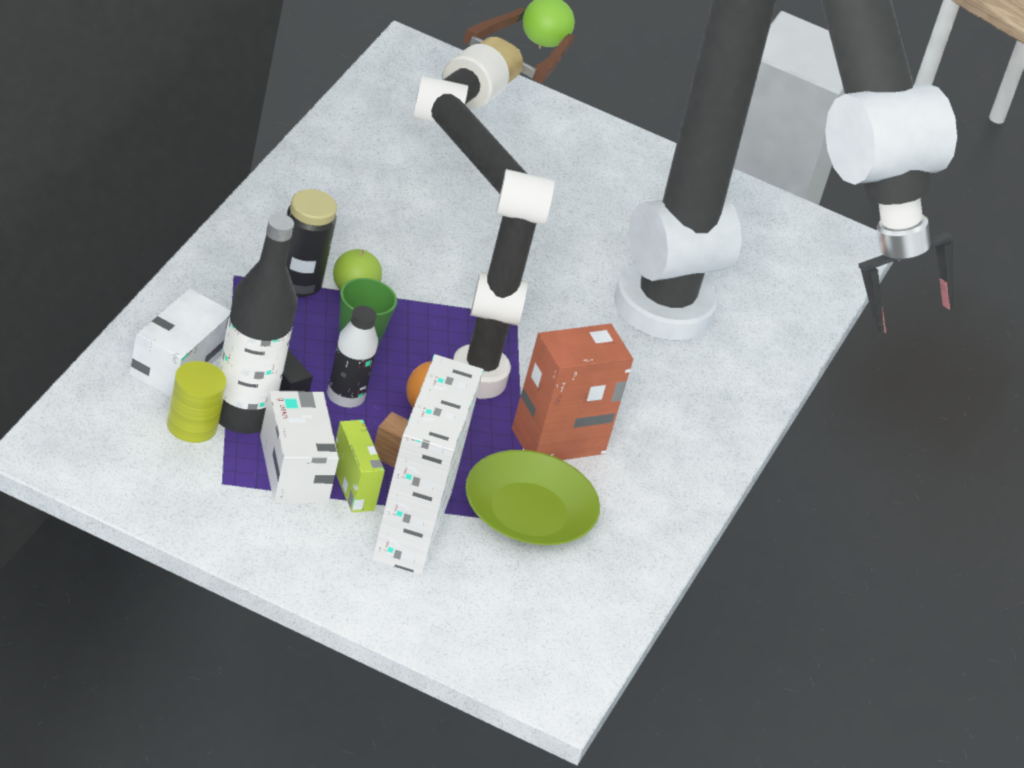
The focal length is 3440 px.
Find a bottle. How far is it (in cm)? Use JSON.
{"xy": [258, 332], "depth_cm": 405.2}
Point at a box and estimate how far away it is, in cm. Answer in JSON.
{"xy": [299, 447], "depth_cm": 404.6}
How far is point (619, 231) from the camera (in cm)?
461.0
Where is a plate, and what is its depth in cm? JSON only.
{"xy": [533, 497], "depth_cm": 417.0}
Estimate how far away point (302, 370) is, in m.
4.223
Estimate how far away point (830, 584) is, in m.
5.176
